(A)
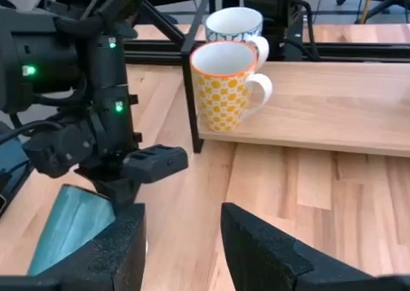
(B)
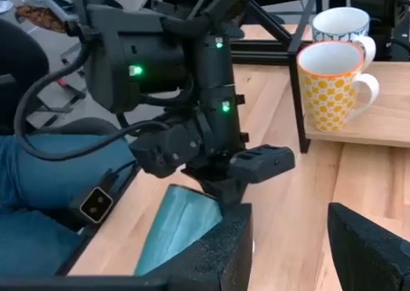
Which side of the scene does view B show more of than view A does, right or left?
left
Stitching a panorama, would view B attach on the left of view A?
yes
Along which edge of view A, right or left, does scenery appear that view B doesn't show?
right
